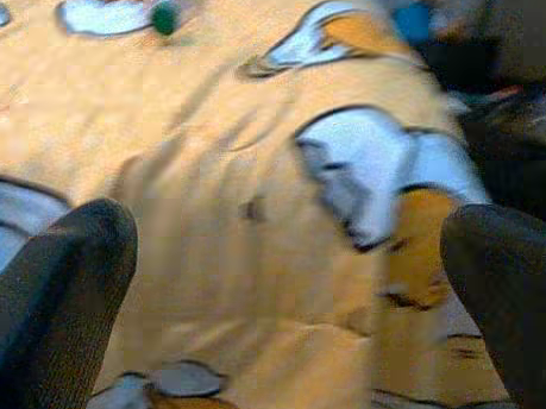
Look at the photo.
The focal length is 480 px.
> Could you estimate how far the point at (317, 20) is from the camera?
approx. 17.5 in
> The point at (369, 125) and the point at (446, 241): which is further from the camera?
the point at (369, 125)
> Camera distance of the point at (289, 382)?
approx. 15.2 in
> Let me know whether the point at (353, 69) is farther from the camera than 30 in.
no
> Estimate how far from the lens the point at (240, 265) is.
approx. 13.7 in
